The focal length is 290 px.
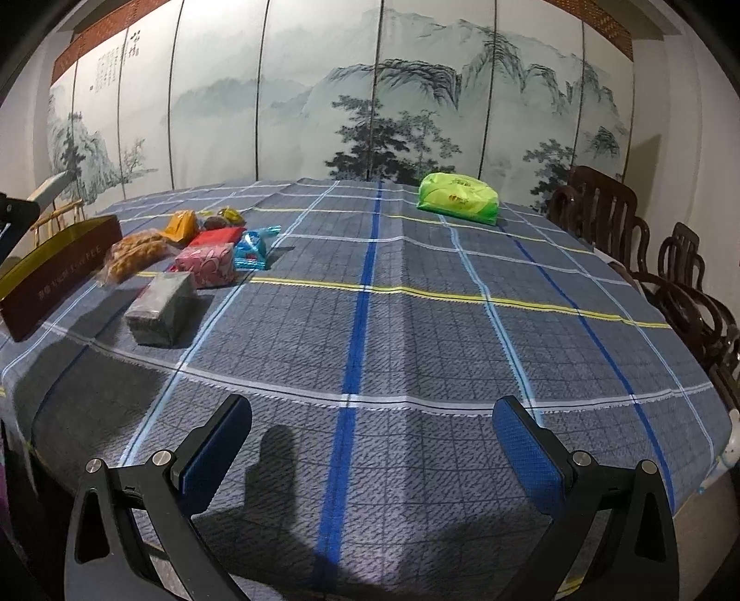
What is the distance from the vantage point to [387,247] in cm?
30.3

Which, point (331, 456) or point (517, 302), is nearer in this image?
point (331, 456)

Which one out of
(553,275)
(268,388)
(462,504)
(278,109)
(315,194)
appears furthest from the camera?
(278,109)

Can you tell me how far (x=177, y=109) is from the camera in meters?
0.85

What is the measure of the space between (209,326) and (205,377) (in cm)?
4.8

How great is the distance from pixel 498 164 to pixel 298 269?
1.21m

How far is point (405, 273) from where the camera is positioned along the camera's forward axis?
25.3 centimetres

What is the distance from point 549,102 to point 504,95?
0.24 metres

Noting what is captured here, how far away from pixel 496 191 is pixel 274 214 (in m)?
1.12

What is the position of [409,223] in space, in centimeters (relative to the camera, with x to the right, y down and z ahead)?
(5.3, -12.4, 38.1)

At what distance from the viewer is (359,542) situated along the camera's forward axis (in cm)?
8.2

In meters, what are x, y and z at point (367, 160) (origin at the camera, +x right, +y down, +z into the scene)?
(-0.013, -0.620, 1.041)

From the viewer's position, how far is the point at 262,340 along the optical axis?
17.1cm

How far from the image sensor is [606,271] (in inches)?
13.63

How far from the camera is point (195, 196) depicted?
20.54 inches

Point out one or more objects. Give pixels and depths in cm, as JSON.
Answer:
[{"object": "green tissue pack", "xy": [458, 199], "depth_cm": 41.7}]

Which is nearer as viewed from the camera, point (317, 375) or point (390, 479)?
point (390, 479)

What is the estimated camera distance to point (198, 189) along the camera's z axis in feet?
1.95
